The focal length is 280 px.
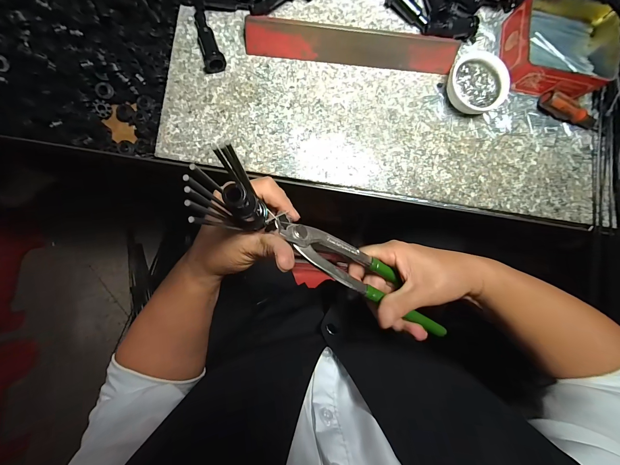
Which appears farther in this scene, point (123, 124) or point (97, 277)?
point (97, 277)

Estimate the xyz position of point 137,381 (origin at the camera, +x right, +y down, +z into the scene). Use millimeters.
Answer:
(-169, 146, 270)

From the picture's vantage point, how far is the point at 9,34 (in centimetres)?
28.7

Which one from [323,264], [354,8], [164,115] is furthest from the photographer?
[354,8]

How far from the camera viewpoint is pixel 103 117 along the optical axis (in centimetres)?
33.5

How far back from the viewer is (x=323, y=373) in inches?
10.24

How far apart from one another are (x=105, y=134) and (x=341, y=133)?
11.22 inches

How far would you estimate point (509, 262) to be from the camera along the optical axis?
2.368ft

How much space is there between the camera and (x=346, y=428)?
214 mm

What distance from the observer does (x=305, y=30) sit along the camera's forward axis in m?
0.324

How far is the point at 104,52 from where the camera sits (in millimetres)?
321

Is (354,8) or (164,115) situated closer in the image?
(164,115)

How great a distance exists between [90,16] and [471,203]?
504mm

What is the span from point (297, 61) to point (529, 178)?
1.117ft

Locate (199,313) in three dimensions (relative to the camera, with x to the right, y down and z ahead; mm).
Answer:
(-110, 81, 276)

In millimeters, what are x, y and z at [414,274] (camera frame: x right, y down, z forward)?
(96, 38, 252)

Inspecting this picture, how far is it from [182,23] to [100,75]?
4.49 inches

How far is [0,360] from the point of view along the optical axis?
3.321 ft

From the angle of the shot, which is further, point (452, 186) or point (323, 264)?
point (452, 186)

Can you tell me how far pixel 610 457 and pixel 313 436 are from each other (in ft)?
0.677

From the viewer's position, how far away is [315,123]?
34.2 cm

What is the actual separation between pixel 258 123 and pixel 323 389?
0.296 m

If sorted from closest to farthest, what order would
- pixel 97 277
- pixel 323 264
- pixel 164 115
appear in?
pixel 323 264
pixel 164 115
pixel 97 277
